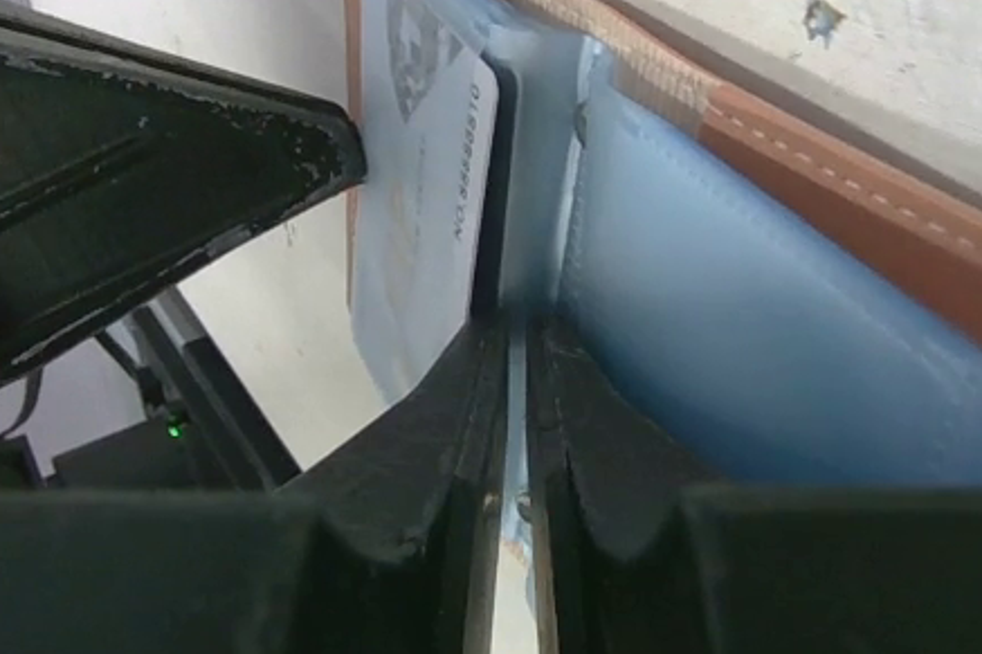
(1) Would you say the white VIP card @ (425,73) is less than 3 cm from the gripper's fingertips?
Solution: No
